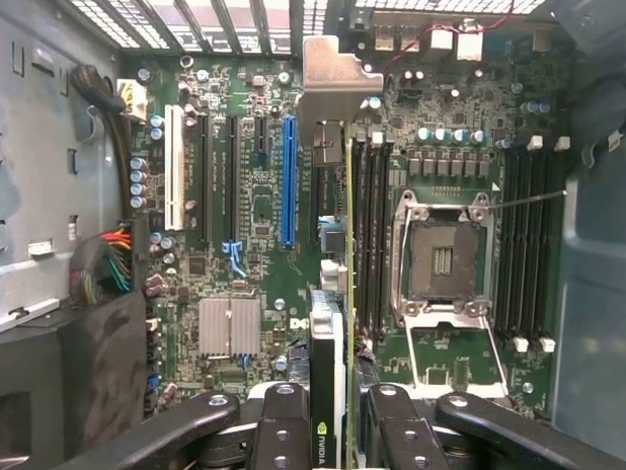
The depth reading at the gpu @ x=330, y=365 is 13 centimeters.
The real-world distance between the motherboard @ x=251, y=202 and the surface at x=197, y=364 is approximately 13 centimeters.
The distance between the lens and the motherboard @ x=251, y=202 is 29 centimeters.
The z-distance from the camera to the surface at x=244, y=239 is 29 centimeters.
